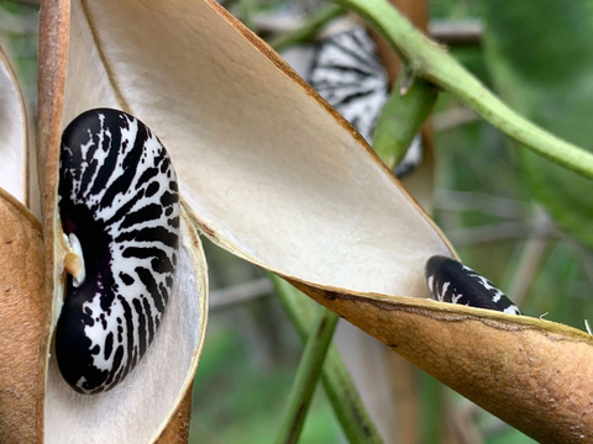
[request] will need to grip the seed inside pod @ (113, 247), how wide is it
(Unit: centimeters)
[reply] 0.7 centimeters
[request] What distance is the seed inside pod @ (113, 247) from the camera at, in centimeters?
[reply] 6.6 centimeters
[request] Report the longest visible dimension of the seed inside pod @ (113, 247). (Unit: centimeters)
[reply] 2.0 centimeters
